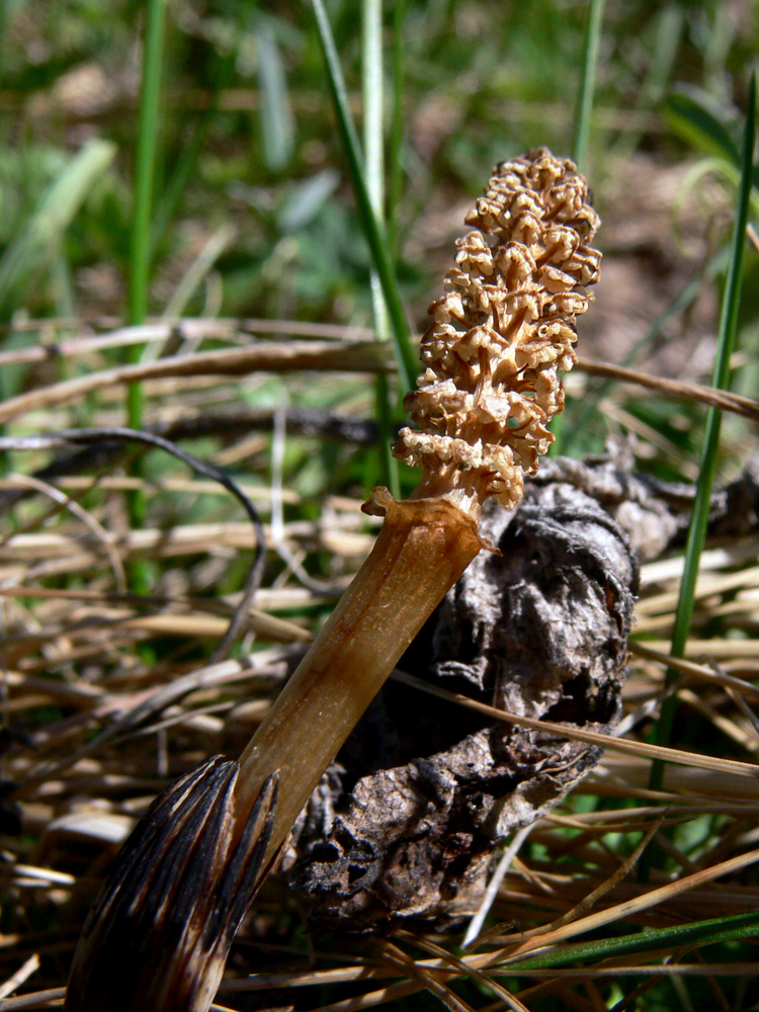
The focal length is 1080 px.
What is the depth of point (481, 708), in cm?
7.5
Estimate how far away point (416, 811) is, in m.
0.073
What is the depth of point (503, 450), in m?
0.069
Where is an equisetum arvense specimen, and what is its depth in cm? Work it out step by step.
Pixel: (451, 451)
Opposite edges: (264, 866), (578, 173)
Span in pixels = sqrt((578 - 264)^2 + (866 - 173)^2) = 761 px
True span ≈ 4.9 cm
Distance from the camera = focal length * true span / span in pixels = 1080 * 4.9 / 761 = 7.0 cm
